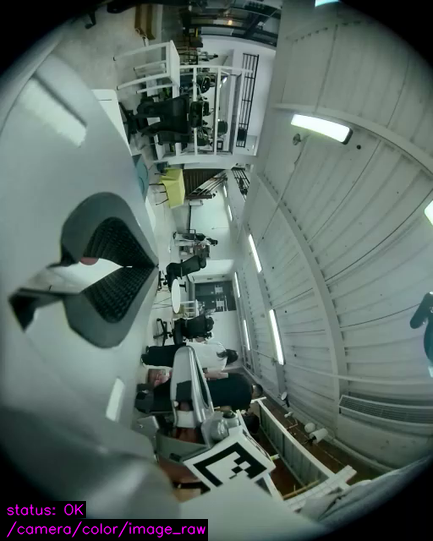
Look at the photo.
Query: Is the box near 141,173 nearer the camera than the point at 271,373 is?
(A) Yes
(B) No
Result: A
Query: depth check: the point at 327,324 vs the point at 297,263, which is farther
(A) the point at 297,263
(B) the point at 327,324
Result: A
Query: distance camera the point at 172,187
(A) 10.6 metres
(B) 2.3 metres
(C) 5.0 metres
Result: B
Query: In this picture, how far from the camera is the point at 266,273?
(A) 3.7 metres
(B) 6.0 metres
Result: A
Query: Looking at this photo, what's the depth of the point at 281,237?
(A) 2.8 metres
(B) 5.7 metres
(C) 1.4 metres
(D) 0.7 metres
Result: A
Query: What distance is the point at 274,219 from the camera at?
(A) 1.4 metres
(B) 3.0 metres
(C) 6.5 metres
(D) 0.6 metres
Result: B
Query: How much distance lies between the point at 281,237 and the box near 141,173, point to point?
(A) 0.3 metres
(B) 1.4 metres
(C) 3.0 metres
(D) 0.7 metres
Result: C
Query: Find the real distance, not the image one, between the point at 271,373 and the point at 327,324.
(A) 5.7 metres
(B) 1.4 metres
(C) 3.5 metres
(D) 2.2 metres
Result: C
